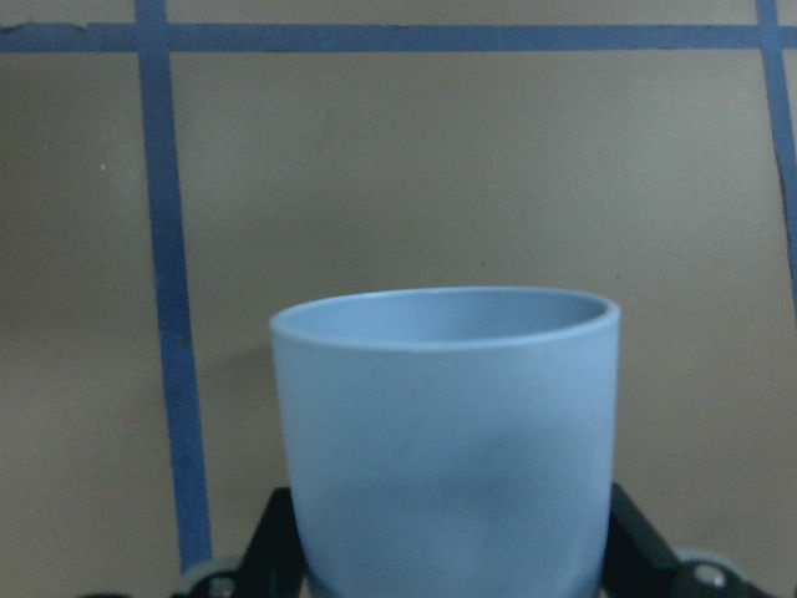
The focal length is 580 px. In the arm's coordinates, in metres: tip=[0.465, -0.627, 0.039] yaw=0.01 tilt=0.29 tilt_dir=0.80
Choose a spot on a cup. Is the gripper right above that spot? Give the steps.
Cup: at (446, 414)
Going straight down, the gripper lands at: (444, 509)
Offset right in the picture: about -0.011 m
Offset up in the picture: about 0.030 m
Picture right, in the arm's axes = (cos(yaw), sin(yaw)) = (cos(0.01), sin(0.01)) = (1.000, 0.010)
Picture up, in the arm's axes = (-sin(yaw), cos(yaw)) = (-0.010, 1.000)
Move = offset right * picture right + offset up * picture up = -0.011 * (1.000, 0.010) + 0.030 * (-0.010, 1.000) = (-0.011, 0.030) m
New position = tip + move = (0.465, -0.627) + (-0.011, 0.030) = (0.454, -0.597) m
Length of the move = sqrt((-0.011)^2 + 0.030^2) = 0.032 m
Lined up (within 0.02 m)? 0.032 >= 0.02, so no
